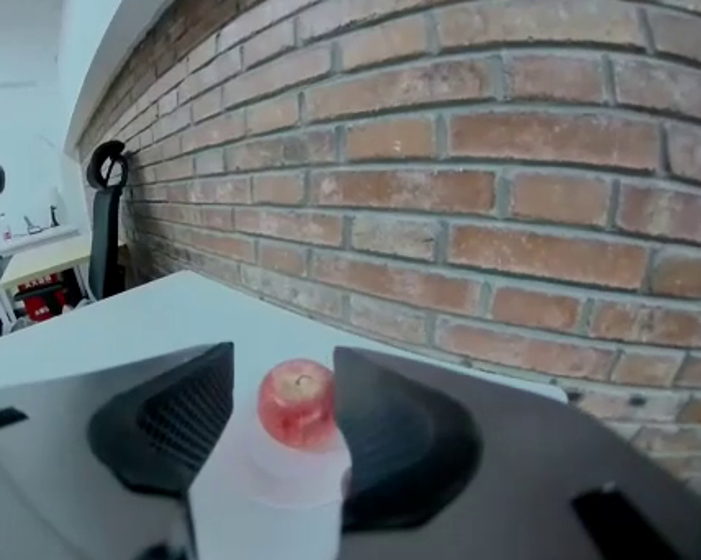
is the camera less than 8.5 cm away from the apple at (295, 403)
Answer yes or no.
No.
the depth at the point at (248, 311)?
43.8 cm.
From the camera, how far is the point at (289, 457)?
21.6 cm.
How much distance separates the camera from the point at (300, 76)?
26.3 cm.
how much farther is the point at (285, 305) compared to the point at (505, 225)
19.8 cm.
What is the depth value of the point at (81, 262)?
65.8 cm.
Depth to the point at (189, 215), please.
50.2 cm.
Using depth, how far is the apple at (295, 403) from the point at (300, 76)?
38.7 cm.
